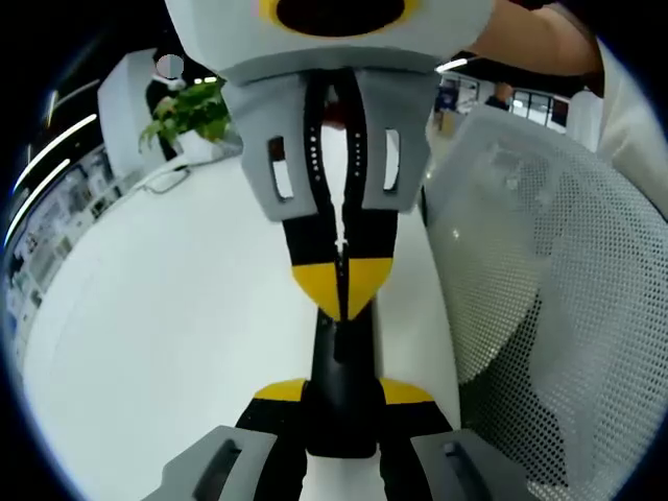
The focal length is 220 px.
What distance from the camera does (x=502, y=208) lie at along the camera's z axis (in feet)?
0.576

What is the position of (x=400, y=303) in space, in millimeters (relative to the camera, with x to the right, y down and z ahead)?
(45, 32, 172)

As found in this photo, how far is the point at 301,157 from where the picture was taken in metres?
0.081

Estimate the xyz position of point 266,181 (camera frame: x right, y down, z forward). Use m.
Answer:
(-0.032, -0.035, 0.085)

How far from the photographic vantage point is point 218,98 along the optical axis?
0.421 metres

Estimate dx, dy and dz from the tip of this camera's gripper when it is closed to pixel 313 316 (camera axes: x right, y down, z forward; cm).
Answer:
(-2.2, -0.7, 5.1)

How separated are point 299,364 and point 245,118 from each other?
0.154 m

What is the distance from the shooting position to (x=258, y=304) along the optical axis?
0.185m

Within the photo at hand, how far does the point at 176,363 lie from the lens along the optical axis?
0.141m

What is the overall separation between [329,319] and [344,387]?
0.201 ft

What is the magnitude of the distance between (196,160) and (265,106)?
2.284 feet

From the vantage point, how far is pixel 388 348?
14.6cm

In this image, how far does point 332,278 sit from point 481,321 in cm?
14.9

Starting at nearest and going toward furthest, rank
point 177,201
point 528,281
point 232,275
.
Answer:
point 528,281 → point 232,275 → point 177,201

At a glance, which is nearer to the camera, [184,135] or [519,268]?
[519,268]

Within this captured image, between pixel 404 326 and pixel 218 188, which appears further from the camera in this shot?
pixel 218 188

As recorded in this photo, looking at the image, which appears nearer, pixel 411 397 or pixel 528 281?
pixel 411 397

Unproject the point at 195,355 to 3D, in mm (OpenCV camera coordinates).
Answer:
(-129, 81, 149)

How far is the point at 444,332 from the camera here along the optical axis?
0.149 metres

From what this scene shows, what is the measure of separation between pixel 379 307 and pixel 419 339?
4.1 centimetres

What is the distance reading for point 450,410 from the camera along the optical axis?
0.108 meters

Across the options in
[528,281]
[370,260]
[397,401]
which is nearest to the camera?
[397,401]

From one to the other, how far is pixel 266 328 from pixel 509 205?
0.254 m

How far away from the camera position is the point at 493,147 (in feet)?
0.581

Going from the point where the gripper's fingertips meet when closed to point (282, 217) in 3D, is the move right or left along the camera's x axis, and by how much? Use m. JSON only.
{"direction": "left", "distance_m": 0.025}

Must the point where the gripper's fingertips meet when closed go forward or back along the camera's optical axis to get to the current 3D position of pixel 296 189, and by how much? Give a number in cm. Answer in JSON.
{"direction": "back", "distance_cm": 3.4}

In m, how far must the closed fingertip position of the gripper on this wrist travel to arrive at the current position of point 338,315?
0.025
